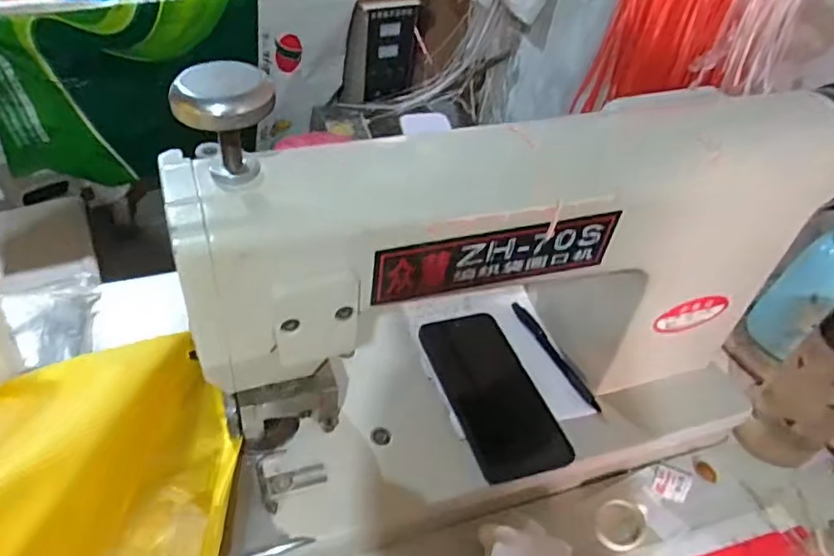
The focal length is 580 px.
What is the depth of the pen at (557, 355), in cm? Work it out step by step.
Opposite edges: (514, 302), (600, 411)
True size parallel to the image plane ≈ 13.1 cm
Size in the image = √((600 − 514)² + (411 − 302)²) = 139 px
Depth = focal length × true size ÷ size in the image = 580 × 13.1 ÷ 139 = 54.7 cm
